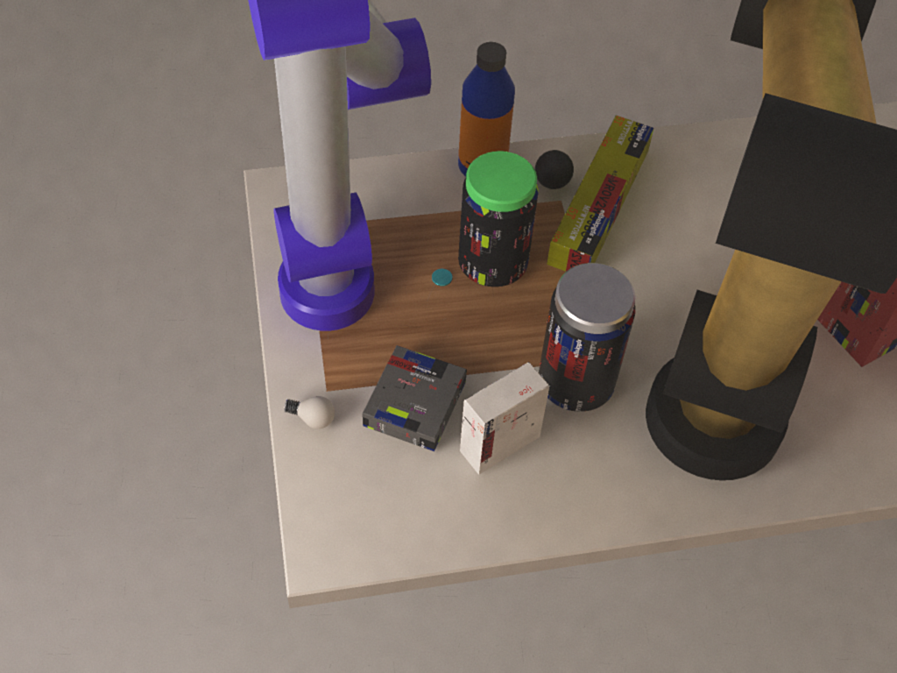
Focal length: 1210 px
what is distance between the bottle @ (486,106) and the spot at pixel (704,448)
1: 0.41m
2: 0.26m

1: 0.41m

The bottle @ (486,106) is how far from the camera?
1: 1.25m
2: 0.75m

1: 1.25m

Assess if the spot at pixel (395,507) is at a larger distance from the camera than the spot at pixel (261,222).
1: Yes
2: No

2: No

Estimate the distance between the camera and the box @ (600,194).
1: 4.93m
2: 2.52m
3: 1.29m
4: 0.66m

3: 1.29m

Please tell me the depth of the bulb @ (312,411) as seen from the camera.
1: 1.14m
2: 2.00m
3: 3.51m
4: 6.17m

1: 1.14m

